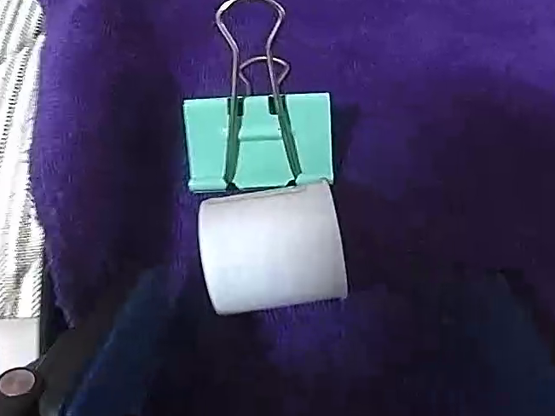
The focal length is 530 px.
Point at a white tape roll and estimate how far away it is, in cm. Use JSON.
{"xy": [273, 245], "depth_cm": 11.4}
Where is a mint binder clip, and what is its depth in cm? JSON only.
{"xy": [273, 141], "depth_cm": 14.5}
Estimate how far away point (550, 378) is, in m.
0.07
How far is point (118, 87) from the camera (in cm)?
14.7
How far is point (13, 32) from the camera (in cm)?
20.3
